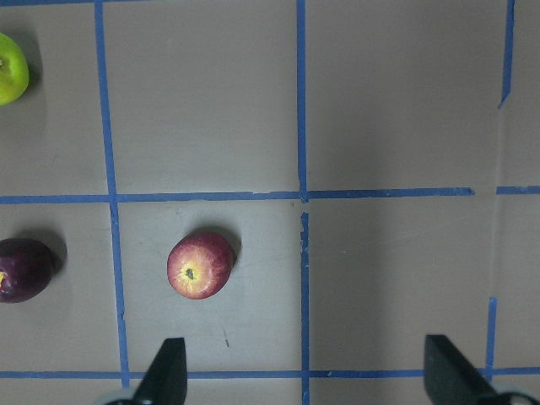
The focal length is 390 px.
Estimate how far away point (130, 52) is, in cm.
46.8
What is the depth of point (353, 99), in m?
0.47
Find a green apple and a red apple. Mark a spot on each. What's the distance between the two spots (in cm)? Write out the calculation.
Green apple: at (13, 67), depth: about 43.2 cm
Red apple: at (201, 261), depth: about 43.7 cm
Offset across the image: about 30.0 cm
Depth offset = 43.7 - 43.2 = 0.5 cm
Straight-line distance = sqrt(offset across the image^2 + depth offset^2) = sqrt(30.0^2 + 0.5^2) = 30.0 cm
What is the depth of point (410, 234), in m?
0.49
